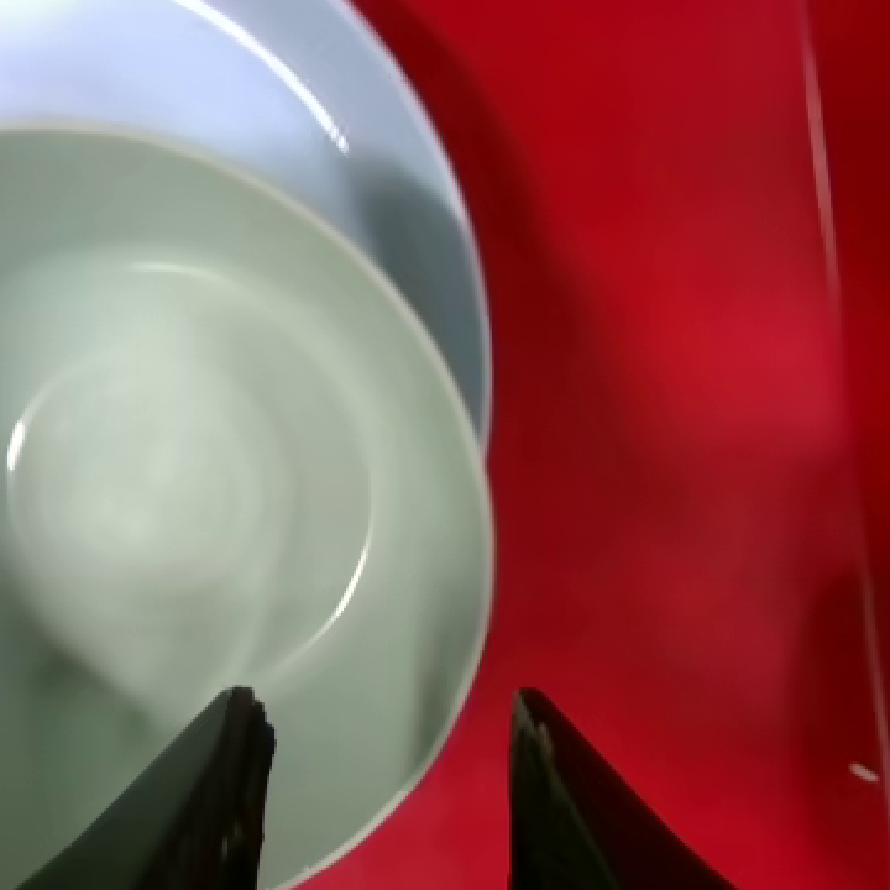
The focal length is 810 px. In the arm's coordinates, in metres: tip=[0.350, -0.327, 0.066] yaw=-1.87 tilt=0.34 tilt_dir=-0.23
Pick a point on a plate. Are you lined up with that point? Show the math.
Plate: at (337, 149)
Going straight down, the gripper lands at: (390, 613)
Gap right in the picture ~ -0.011 m
Gap up in the picture ~ 0.080 m
Picture right, in the arm's axes = (cos(yaw), sin(yaw)) = (cos(-1.87), sin(-1.87)) = (-0.295, -0.956)
Picture up, in the arm's axes = (-sin(yaw), cos(yaw)) = (0.956, -0.295)
Move = gap right * picture right + gap up * picture up = -0.011 * (-0.295, -0.956) + 0.080 * (0.956, -0.295) = (0.080, -0.013) m
Target = tip + move = (0.350, -0.327) + (0.080, -0.013) = (0.430, -0.340) m
Length of the move = sqrt(0.080**2 + (-0.013)**2) = 0.081 m
Lined up (within 0.02 m)? 0.081 >= 0.02, so no
